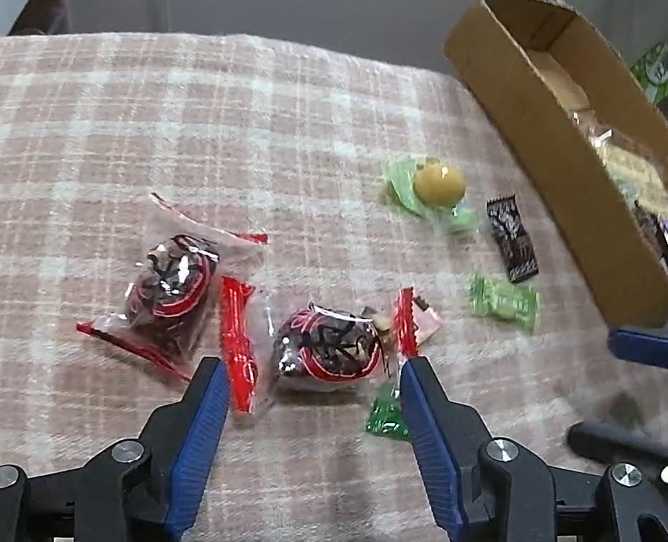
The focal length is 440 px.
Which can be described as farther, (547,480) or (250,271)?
(250,271)

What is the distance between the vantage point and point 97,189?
181mm

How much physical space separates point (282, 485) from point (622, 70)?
42.1 centimetres

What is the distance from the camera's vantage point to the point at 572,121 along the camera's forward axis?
22.2 cm

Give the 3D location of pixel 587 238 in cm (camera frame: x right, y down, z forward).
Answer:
(16.6, -2.0, 25.0)

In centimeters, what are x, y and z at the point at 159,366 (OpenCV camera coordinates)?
(-7.1, 4.0, 16.6)

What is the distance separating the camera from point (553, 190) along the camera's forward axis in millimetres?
262

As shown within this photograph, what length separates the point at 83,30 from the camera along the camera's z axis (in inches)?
22.32

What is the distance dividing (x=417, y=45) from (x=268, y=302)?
0.687 meters

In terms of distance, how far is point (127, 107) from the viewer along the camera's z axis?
20.1 cm

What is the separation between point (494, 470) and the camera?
0.245ft

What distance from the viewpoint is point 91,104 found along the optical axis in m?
0.194

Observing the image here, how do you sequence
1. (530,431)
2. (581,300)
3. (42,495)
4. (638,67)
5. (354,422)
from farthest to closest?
1. (638,67)
2. (581,300)
3. (530,431)
4. (354,422)
5. (42,495)

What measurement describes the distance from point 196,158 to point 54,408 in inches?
5.31

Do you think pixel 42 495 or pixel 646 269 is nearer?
pixel 42 495

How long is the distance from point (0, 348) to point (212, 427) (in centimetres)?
11.9

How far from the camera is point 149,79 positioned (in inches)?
8.30

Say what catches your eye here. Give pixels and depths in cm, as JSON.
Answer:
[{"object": "dark red-wrapped snack", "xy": [329, 352], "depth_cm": 16.2}, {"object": "desk", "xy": [5, 153], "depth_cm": 16.9}]
